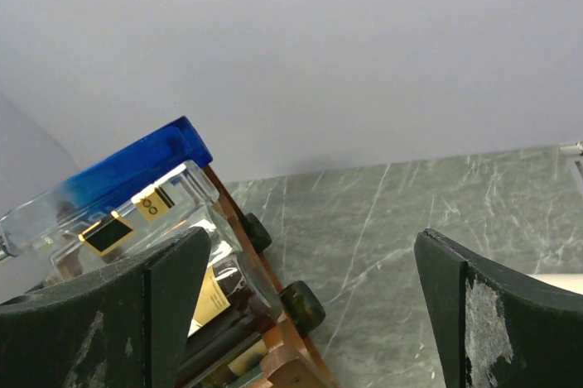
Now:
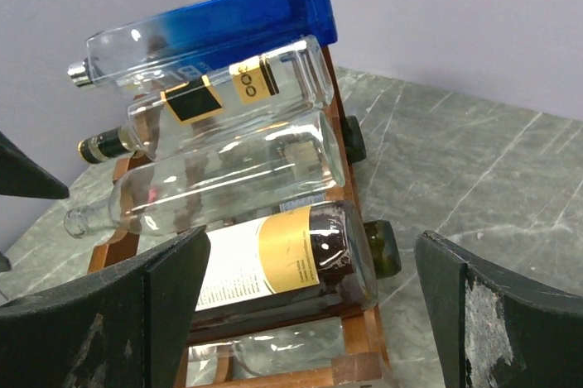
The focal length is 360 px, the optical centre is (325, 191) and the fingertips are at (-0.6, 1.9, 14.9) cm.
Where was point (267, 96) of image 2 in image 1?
[166, 210]
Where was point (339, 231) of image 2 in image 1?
[235, 269]
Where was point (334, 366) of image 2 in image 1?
[263, 366]
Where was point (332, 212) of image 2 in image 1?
[228, 259]
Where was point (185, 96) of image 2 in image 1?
[100, 231]
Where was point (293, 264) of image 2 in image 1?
[208, 299]
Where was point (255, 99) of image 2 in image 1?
[158, 215]
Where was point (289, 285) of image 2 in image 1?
[210, 315]
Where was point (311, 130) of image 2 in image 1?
[205, 222]
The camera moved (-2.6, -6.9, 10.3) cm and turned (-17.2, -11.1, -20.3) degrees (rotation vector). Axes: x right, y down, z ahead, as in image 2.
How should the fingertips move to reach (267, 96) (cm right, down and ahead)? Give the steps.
In image 1: (166, 210)
Lens distortion: small
Without the rotation = (166, 210) rotated by (17.2, 11.1, 20.3) degrees = (259, 60)
Disparity in y = 60 − 96 = -36 px
Pixels from centre = 60 − 191 = -131 px
Depth = (focal length × move down − pixels from centre × move ahead) / disparity = (360 × (-6.9) − (-131) × 10.3) / (-36) = (-2484 − (-1349.3)) / (-36) = -1134.7 / (-36) = 31.5 cm
Right of the camera = (x − centre x) × depth / focal length = (267 − 325) × 31.5 / 360 = -5.1 cm
Down from the camera = (y − centre y) × depth / focal length = (96 − 191) × 31.5 / 360 = -8.3 cm
From the fingertips = (right, down, depth) − fingertips = (-5.1, -8.3, 31.5) − (-0.6, 1.9, 14.9) = (-4.5, -10.2, 16.6) cm
Would closing now pinch that exact spot? no
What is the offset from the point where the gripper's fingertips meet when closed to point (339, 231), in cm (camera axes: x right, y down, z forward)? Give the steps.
In image 1: (235, 269)
Lens distortion: small
Without the rotation = (235, 269) rotated by (17.2, 11.1, 20.3) degrees = (304, 138)
Disparity in y = 138 − 231 = -93 px
Pixels from centre = 138 − 191 = -53 px
Depth = (focal length × move down − pixels from centre × move ahead) / disparity = (360 × (-6.9) − (-53) × 10.3) / (-93) = (-2484 − (-545.9)) / (-93) = -1938.1 / (-93) = 20.8 cm
Right of the camera = (x − centre x) × depth / focal length = (339 − 325) × 20.8 / 360 = 0.8 cm
Down from the camera = (y − centre y) × depth / focal length = (231 − 191) × 20.8 / 360 = 2.3 cm
From the fingertips = (right, down, depth) − fingertips = (0.8, 2.3, 20.8) − (-0.6, 1.9, 14.9) = (1.4, 0.4, 5.9) cm
Would closing now pinch that exact spot? no
